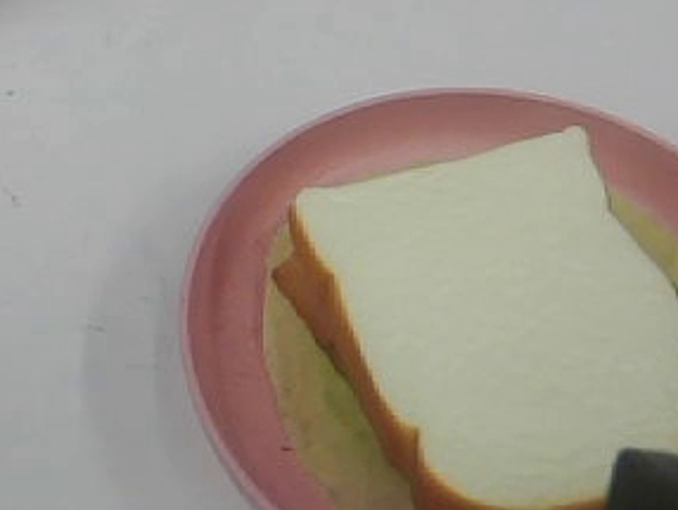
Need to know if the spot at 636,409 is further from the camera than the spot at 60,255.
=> no
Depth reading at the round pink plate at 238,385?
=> 0.401 m
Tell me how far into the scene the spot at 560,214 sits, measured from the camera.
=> 0.396 m
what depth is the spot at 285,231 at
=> 0.426 m
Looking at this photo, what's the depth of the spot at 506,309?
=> 0.373 m
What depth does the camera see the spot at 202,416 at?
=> 0.375 m
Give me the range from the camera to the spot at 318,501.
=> 0.380 m
